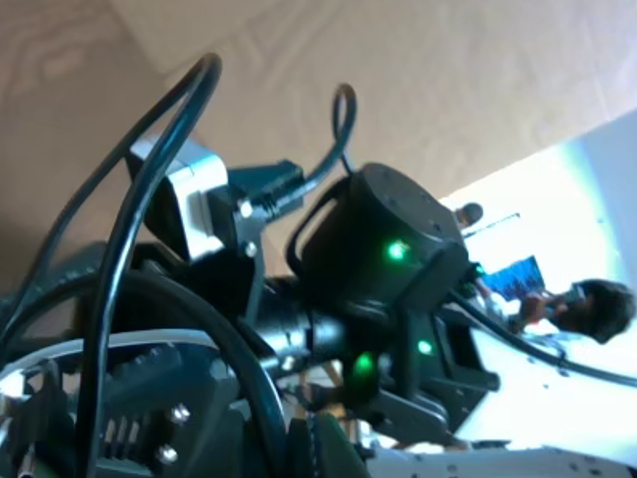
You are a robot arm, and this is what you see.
Measured in 3D, the distance from the spot at pixel 186,44 to the spot at pixel 7,20 is 0.32 m.
Of the two, the spot at pixel 557,437 and the spot at pixel 621,151, the farther is the spot at pixel 621,151.
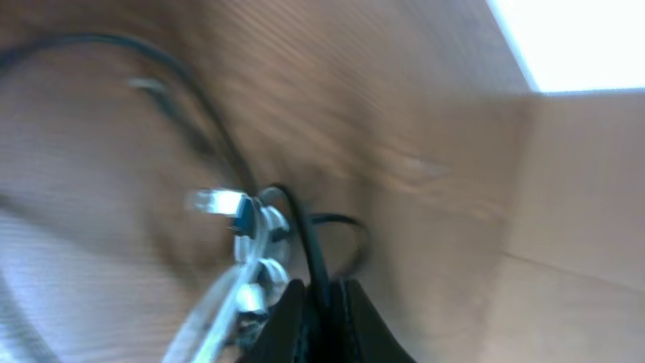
Measured in 3D, the distance from the spot at pixel 428,77 to the spot at pixel 73,122 is 0.38 m.
Of the two, the spot at pixel 394,92 and the spot at pixel 425,127, the farther is the spot at pixel 425,127.
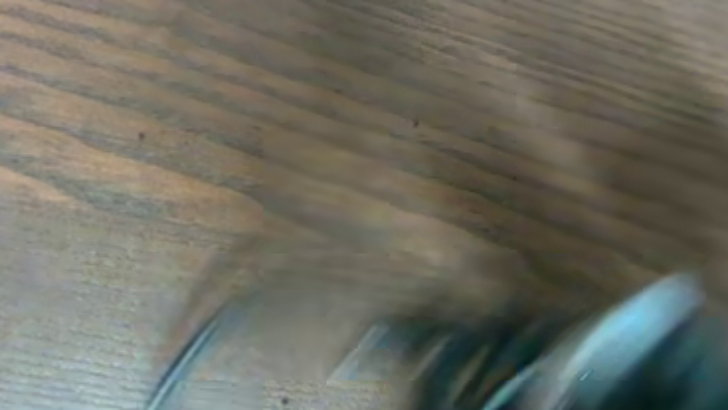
Measured in 3D, the distance from the spot at pixel 198,40 to the spot at pixel 586,333 is 0.19 m.
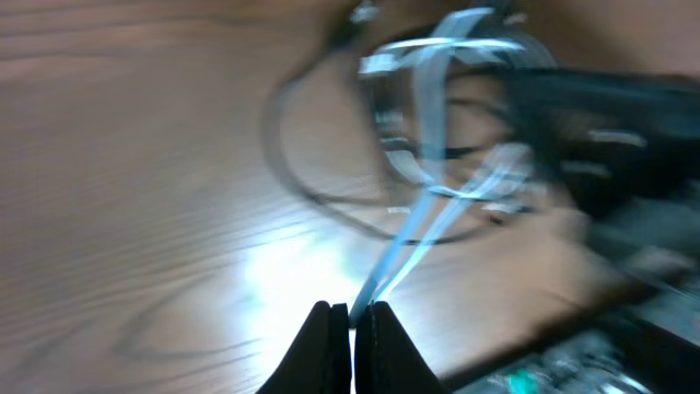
Measured in 3D, the distance from the spot at pixel 97,101 to the spot at pixel 569,271 is 0.48 m.
